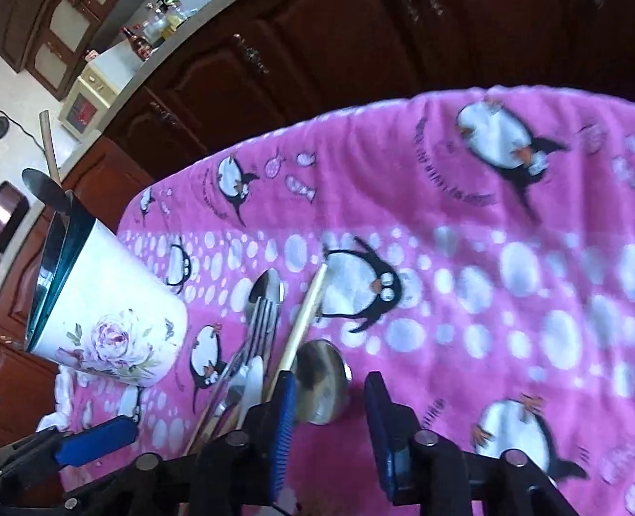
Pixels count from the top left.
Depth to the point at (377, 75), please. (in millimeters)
about 633 mm

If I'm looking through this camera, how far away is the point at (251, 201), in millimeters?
about 220 mm

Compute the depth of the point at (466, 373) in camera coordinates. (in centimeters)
about 10.8 cm

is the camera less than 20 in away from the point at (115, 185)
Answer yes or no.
no

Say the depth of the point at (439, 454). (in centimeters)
about 6.4 cm

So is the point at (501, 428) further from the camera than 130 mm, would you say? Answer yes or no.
no

